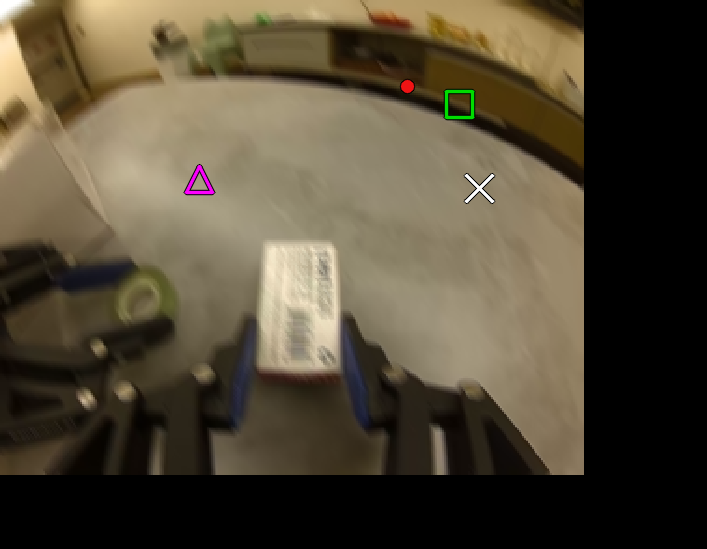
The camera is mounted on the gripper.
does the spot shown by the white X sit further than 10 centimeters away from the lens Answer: yes
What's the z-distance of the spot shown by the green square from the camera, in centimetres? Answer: 94.4 centimeters
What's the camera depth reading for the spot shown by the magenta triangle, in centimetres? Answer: 22.7 centimeters
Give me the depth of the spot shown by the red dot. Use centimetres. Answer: 105.0 centimeters
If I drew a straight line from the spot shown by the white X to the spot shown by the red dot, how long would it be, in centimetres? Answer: 116.3 centimeters
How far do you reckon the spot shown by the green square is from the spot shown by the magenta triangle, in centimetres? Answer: 124.3 centimeters
